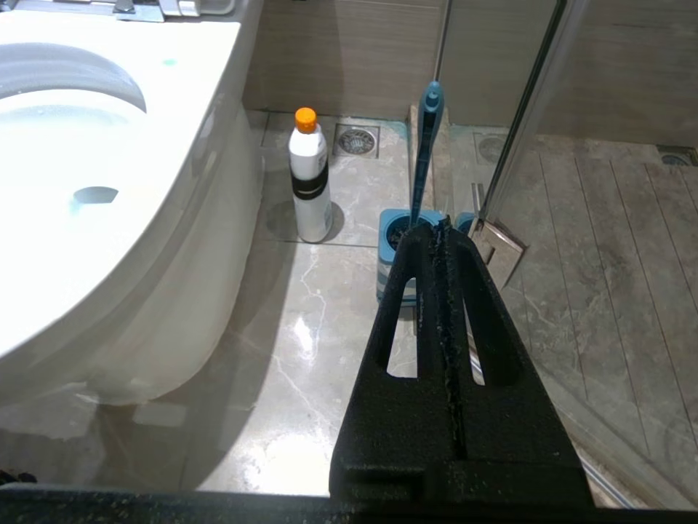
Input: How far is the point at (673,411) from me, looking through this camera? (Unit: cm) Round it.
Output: I'd say 63 centimeters.
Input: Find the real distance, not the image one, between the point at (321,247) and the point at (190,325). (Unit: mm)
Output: Roughly 260 millimeters.
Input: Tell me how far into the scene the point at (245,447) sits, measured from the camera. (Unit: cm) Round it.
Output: Maybe 67 centimeters.
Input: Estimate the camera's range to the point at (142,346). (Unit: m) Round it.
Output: It's 0.60 meters away.
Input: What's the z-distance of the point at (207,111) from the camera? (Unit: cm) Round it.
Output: 48 centimeters or so.
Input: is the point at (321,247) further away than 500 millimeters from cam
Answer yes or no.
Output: yes
